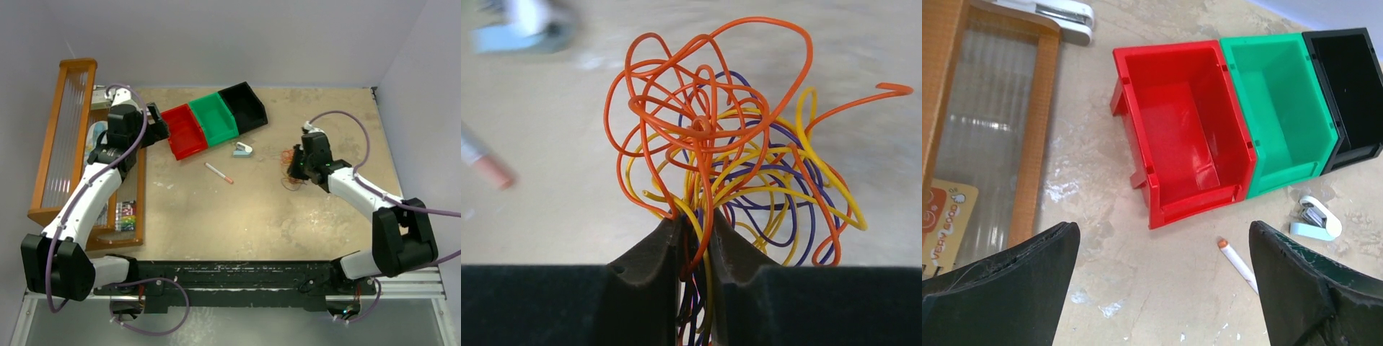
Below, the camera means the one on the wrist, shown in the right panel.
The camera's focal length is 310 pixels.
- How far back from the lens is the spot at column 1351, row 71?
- approximately 431 mm
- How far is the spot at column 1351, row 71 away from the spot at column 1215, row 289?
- approximately 369 mm
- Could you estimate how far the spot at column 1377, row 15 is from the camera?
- approximately 446 mm
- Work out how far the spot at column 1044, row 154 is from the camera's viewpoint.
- approximately 345 mm
